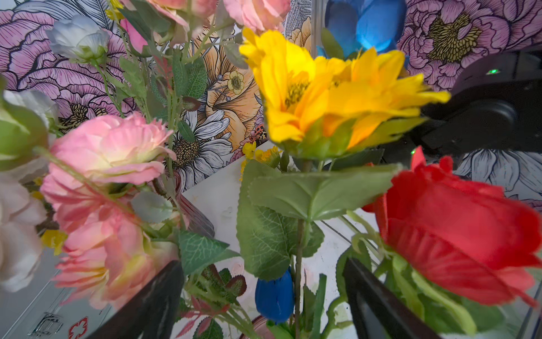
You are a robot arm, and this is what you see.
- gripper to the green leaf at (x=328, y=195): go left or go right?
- Looks like right.
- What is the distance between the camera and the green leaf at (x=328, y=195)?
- I'd say 8.3 cm.
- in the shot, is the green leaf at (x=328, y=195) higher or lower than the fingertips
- In the shot, the green leaf at (x=328, y=195) appears higher than the fingertips.
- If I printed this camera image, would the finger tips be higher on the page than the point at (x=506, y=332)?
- Yes.
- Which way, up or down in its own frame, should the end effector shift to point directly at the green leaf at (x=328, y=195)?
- Go up.
